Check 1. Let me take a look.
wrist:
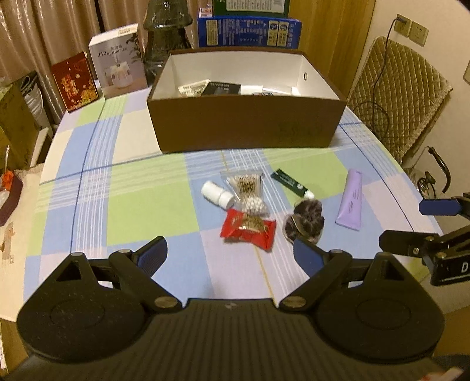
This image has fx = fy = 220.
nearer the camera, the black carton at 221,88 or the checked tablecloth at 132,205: the checked tablecloth
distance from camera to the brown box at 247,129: 36.5 centimeters
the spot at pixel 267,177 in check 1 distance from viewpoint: 36.6 centimeters
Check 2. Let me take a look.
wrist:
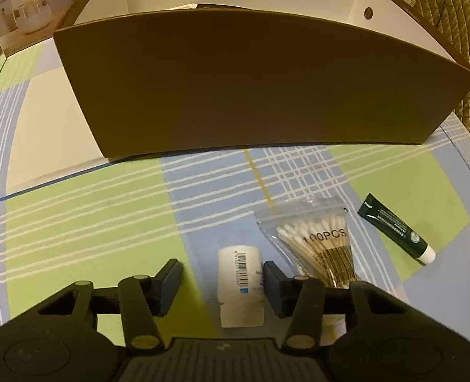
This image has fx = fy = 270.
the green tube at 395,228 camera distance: 18.4 centimeters
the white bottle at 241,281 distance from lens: 15.9 centimeters
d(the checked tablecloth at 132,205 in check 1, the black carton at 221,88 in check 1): 31.3 centimeters
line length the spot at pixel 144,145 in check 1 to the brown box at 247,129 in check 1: 20.5 centimeters
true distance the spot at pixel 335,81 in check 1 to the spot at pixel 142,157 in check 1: 98.4 centimeters
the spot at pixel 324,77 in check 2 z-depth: 15.4 centimeters
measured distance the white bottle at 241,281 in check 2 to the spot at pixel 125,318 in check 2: 10.1 centimeters
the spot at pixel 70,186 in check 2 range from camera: 18.0 centimeters
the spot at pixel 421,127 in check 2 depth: 22.1 centimeters
